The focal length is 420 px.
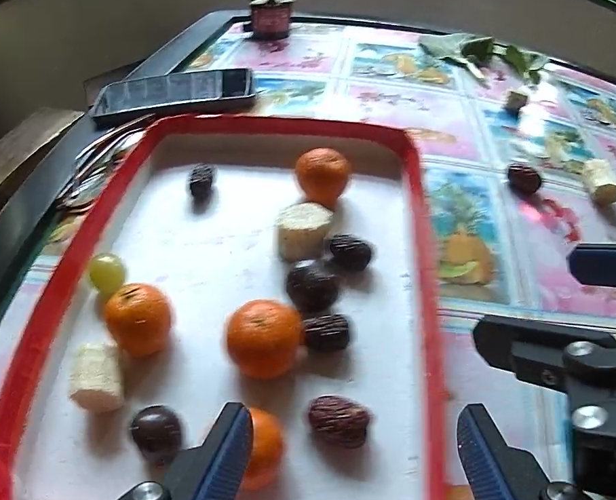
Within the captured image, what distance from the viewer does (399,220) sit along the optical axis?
10.58 inches

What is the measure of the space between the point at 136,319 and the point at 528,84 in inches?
20.61

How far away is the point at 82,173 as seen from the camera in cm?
29.5

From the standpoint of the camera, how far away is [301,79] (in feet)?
1.41

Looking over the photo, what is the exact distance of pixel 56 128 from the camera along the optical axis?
3.088ft

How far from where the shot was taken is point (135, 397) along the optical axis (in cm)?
18.3

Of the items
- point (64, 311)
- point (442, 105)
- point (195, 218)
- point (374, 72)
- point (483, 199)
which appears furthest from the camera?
point (374, 72)

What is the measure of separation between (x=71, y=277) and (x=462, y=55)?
1.700 ft

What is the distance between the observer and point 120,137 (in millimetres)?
333

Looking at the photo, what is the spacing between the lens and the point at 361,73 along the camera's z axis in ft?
1.46

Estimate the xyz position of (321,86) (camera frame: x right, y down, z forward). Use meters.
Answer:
(0.010, -0.171, 0.414)

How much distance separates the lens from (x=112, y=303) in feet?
0.60

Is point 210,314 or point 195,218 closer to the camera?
point 210,314

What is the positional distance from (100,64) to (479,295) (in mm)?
1511

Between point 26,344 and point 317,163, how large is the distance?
19.6 cm

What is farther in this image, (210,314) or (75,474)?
(210,314)

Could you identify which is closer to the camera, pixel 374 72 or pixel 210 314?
pixel 210 314

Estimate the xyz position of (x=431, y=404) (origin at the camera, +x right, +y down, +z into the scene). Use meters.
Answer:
(0.053, 0.066, 0.166)

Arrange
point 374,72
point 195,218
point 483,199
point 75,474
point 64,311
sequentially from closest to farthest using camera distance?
point 75,474
point 64,311
point 195,218
point 483,199
point 374,72

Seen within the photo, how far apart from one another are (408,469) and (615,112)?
56.9 cm

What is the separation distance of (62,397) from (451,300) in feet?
0.73

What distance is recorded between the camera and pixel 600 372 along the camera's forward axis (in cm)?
7.7

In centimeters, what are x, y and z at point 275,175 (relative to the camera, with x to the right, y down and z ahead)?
(-2.4, -5.4, 29.8)
